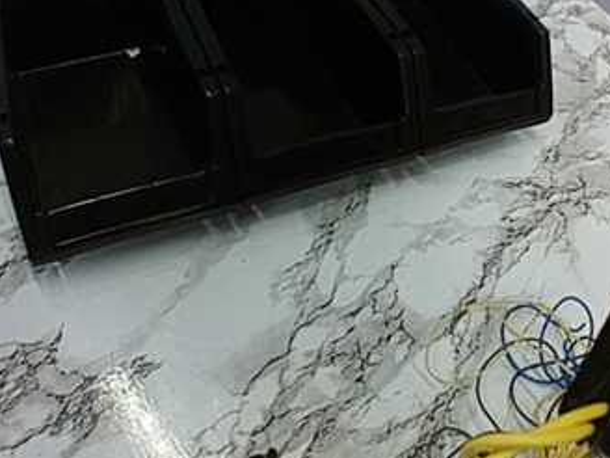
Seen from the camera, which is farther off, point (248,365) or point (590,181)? point (590,181)
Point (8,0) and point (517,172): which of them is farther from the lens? point (517,172)
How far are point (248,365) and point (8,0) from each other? 26.7 cm
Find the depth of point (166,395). 31.4 cm
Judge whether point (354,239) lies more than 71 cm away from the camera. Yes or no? no
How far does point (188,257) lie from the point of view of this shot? 35.9 cm
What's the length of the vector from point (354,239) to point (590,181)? 19.8 cm
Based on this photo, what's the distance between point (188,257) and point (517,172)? 24.0 cm
